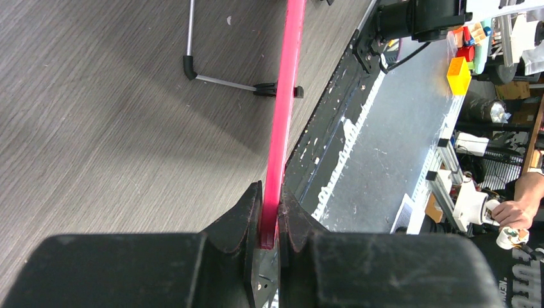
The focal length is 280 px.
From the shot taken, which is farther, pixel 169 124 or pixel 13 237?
pixel 169 124

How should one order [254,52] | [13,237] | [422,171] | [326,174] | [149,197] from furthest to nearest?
[422,171] > [326,174] > [254,52] > [149,197] > [13,237]

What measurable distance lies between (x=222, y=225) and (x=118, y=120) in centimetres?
23.3

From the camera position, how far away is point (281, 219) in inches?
3.72

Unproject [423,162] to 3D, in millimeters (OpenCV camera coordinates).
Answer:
(429, 19, 776)

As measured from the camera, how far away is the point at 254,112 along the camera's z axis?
374 millimetres

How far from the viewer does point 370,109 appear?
559mm

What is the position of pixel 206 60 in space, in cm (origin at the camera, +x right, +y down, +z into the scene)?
(-7.5, -11.0, 31.9)

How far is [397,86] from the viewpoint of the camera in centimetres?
62.2

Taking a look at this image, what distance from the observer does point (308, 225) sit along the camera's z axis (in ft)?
0.28

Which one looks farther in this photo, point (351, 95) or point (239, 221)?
point (351, 95)

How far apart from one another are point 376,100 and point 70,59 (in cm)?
51.3

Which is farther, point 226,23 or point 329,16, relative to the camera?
point 329,16

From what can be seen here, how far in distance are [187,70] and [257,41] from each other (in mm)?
110

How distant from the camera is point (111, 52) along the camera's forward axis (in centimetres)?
25.7

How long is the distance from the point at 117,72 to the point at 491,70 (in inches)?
67.75

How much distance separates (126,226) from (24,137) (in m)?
0.12

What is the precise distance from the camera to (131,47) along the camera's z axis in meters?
0.27

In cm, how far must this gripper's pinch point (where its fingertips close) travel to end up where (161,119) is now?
19.4

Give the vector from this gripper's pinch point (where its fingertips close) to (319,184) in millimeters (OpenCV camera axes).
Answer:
(86, 32, 335)

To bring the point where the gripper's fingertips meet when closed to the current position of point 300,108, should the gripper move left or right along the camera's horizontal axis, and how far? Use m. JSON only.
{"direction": "right", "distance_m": 0.047}

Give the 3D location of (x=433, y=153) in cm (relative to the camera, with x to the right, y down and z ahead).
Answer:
(48.4, -0.7, 82.0)

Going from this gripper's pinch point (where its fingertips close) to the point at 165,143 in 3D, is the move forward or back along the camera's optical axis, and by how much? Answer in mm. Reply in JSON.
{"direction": "forward", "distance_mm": 151}

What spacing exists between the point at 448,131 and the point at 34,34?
3.314 feet

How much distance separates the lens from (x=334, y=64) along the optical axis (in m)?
0.47

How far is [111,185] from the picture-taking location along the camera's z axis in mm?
271

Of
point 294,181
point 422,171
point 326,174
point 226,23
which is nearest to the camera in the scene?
point 226,23
